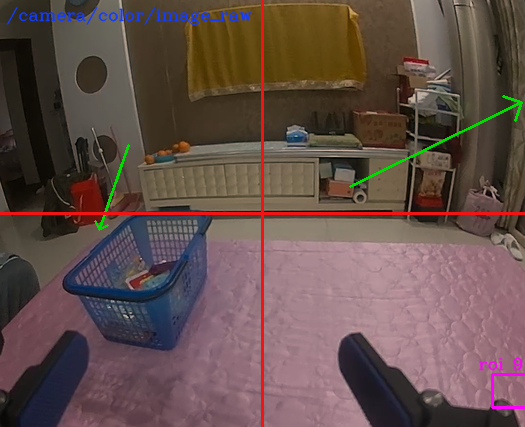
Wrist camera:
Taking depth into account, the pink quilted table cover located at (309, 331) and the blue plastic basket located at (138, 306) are 25.5 cm apart.
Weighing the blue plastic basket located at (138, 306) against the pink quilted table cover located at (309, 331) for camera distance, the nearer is the blue plastic basket.
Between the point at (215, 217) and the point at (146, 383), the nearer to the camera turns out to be the point at (146, 383).
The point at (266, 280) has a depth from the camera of 55.9 cm.
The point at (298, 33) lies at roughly 167.5 cm from the camera.
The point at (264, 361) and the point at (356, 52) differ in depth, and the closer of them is the point at (264, 361).
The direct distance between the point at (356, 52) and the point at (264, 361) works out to 190.2 cm.
